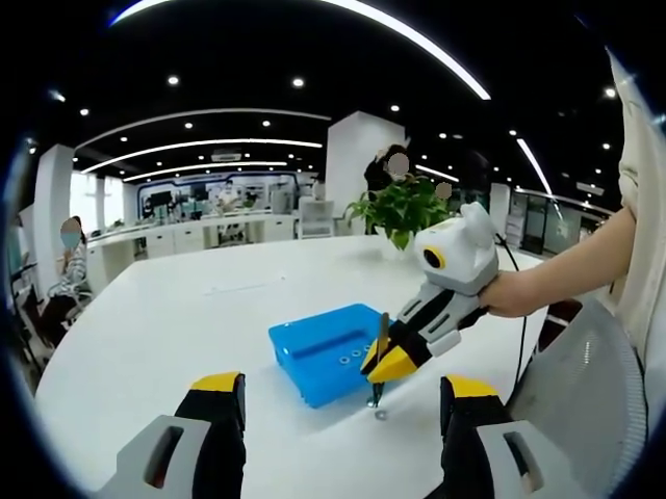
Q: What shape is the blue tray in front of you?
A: The blue tray is roughly rectangular.
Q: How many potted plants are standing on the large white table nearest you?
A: There is one potted plant on the table.
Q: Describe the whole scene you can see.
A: I am looking across a large white table in an open office with a black ceiling and bright strip lights. A blue tray with small ring-shaped pieces in it sits on the table, and a person's hand holds a white and black device with yellow tips beside it. There is greenery on the table, and people and desks are visible in the background.
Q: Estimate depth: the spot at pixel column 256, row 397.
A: 0.223 m
